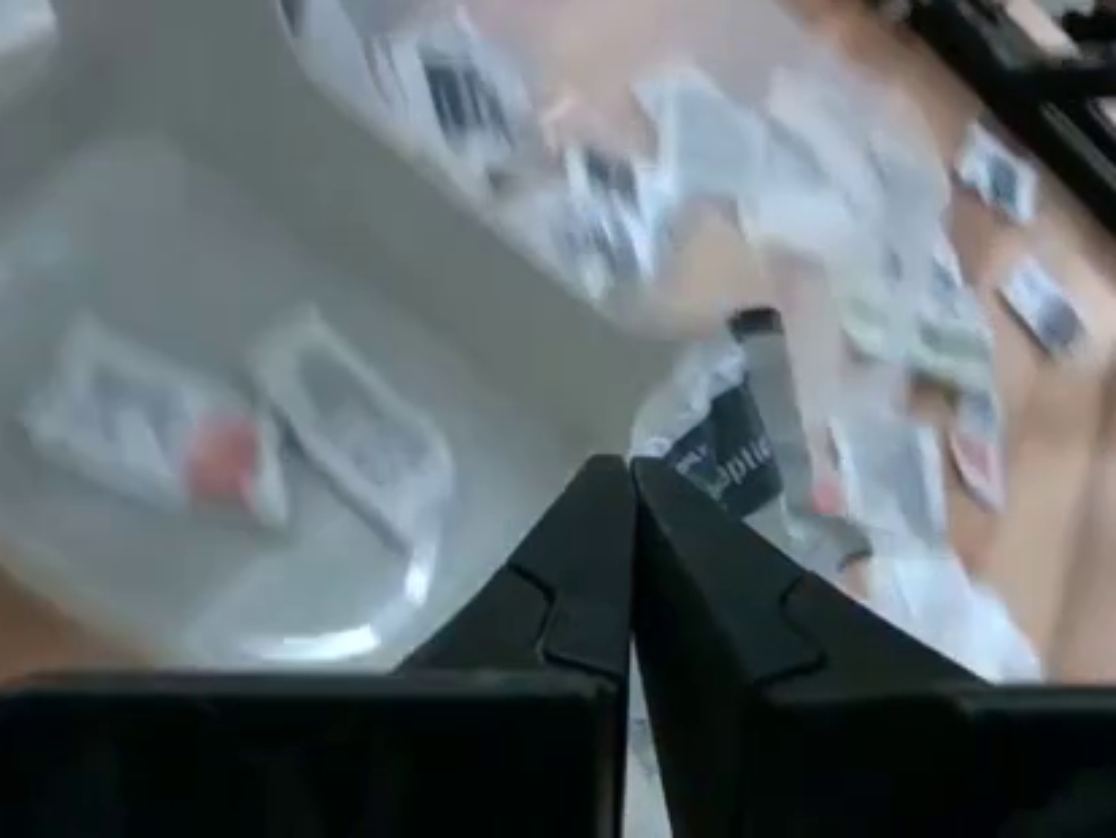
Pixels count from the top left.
How wide does the hand have to open to take the white packet at 155,431 (cm)? approximately 3.4 cm
i need the depth for the white bin at 120,174
(Unit: cm) approximately 24.3 cm
What does the white packet at 155,431 measure lengthwise (cm)? approximately 6.2 cm
